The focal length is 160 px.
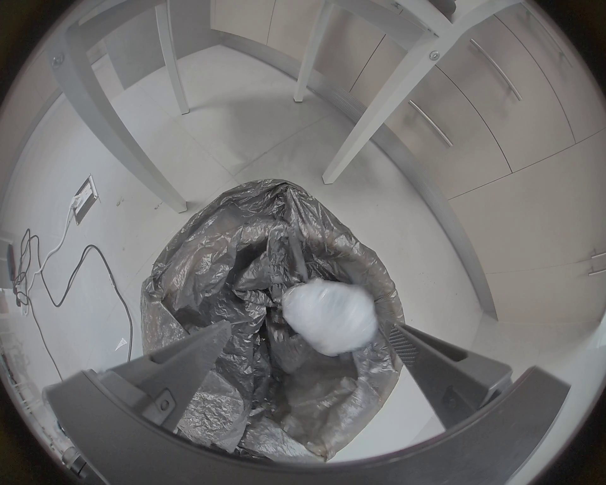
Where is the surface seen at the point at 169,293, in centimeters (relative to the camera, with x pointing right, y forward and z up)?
(-8.8, 8.5, -3.3)

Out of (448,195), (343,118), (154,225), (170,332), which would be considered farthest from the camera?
(343,118)

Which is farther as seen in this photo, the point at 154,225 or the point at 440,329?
the point at 440,329

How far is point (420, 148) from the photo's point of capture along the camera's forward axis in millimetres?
370

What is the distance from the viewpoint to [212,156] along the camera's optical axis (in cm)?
35.3

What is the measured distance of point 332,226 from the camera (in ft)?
0.403

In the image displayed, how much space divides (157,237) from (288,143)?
409 mm

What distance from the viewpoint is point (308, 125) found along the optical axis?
44.7cm

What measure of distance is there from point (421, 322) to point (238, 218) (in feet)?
2.039

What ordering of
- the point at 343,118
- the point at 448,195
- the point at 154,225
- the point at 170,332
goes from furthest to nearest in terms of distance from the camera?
the point at 343,118 → the point at 448,195 → the point at 154,225 → the point at 170,332

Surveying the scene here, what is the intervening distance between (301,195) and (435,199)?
621 mm

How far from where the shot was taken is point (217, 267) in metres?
0.104

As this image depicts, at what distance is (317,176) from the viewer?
421mm

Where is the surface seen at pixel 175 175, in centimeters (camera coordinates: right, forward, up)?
(-31.7, 31.9, 16.7)

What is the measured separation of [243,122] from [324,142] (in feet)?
0.821

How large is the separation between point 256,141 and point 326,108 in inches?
12.16

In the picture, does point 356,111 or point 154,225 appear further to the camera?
point 356,111

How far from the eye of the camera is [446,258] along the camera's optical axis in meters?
0.527

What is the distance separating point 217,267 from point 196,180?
0.346 metres

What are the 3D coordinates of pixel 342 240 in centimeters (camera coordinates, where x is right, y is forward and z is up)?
(2.9, 12.3, 0.2)

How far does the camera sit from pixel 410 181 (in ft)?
1.723

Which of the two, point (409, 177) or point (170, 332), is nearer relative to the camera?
point (170, 332)

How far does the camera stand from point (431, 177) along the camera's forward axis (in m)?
0.413
